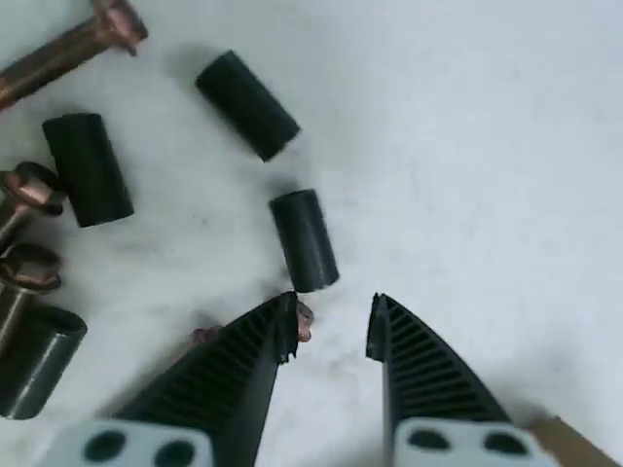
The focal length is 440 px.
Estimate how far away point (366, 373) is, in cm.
18.6
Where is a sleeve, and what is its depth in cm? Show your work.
Location: (303, 240)
Edge pixels: (291, 193), (319, 289)
Apparent size = sqrt((319 - 291)^2 + (289 - 193)^2) = 100 px
True size ≈ 3.5 cm
Depth = focal length * true size / apparent size = 440 * 3.5 / 100 = 15.4 cm
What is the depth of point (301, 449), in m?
0.19
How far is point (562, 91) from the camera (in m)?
0.18
